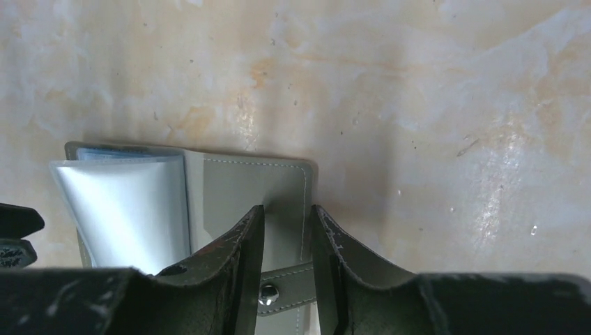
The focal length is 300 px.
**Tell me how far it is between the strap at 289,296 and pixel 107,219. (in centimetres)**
About 10.7 centimetres apart.

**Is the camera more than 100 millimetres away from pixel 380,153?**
yes

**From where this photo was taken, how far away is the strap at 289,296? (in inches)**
6.1 inches, roughly.

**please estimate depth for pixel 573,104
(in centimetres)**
The depth is 10.8 centimetres.

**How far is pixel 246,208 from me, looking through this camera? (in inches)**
Approximately 6.4 inches.

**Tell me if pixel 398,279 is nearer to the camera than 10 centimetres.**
yes

